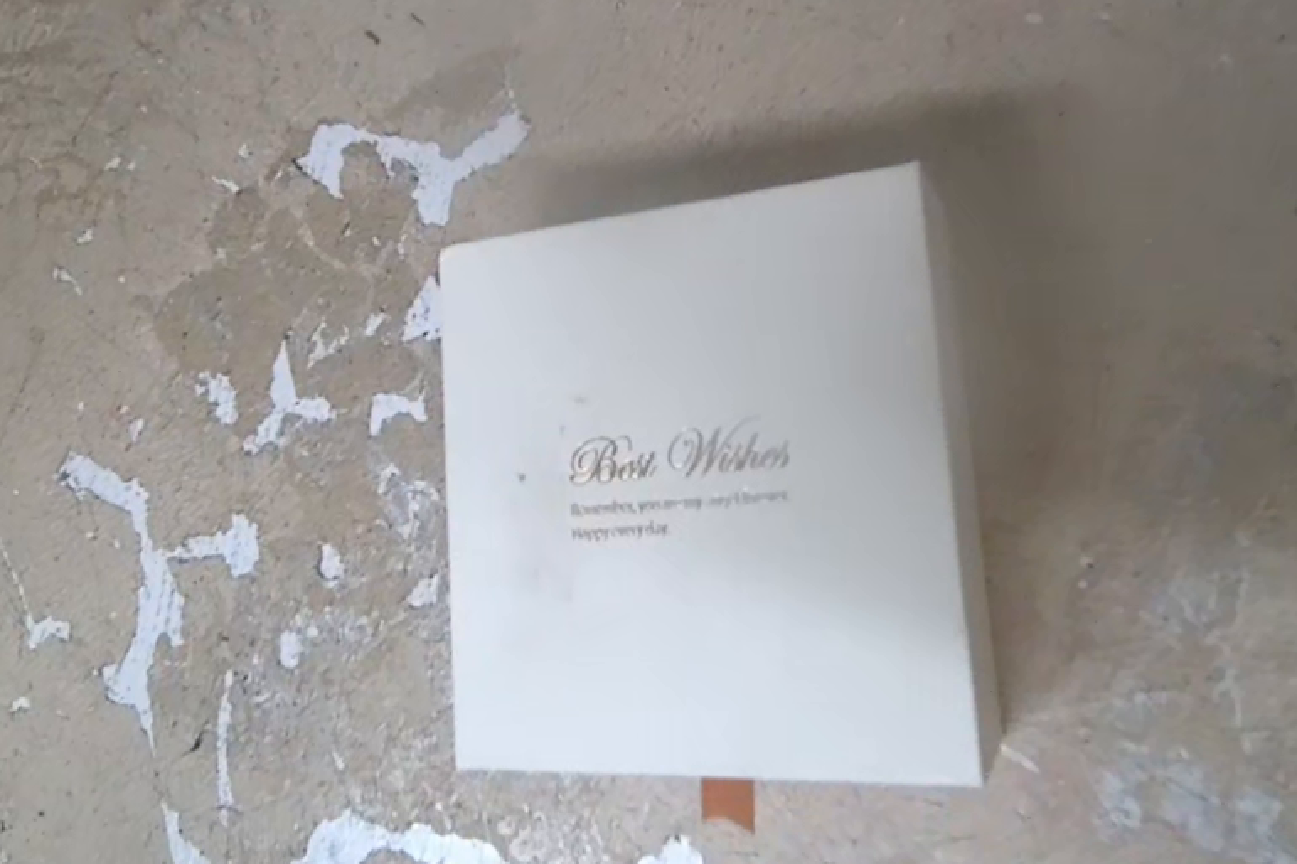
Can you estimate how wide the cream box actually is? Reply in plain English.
I'd estimate 9.2 cm.
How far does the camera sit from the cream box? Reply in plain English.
It's about 19.4 cm away.
